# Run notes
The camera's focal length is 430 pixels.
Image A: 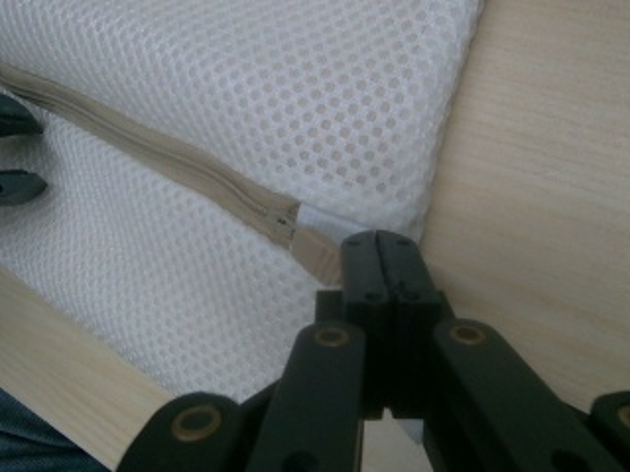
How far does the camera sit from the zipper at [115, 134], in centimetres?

15.8

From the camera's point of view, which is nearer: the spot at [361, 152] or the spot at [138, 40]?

spot at [361, 152]

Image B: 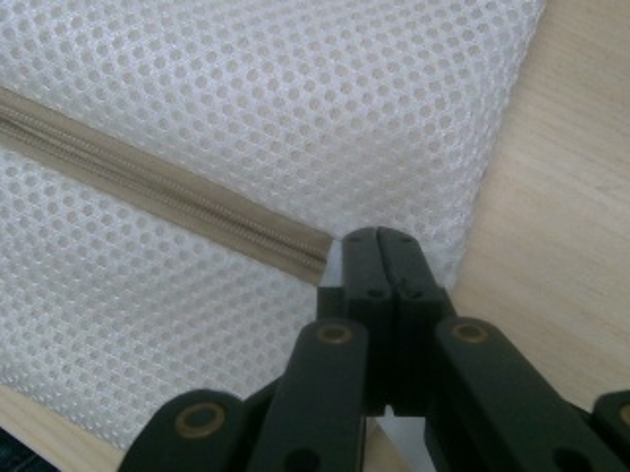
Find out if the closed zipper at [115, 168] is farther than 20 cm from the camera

No.

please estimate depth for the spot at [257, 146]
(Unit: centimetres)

13.1

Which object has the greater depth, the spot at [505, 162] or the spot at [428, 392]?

spot at [505, 162]

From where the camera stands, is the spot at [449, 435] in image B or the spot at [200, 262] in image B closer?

spot at [449, 435] in image B

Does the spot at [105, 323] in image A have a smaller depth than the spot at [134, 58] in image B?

No.

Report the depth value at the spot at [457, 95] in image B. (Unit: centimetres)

12.2

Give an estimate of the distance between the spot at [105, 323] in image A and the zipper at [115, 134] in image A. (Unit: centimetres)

6.9

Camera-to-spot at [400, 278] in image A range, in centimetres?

7.7

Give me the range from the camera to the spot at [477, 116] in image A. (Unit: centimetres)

11.1

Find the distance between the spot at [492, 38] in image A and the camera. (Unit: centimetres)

10.9

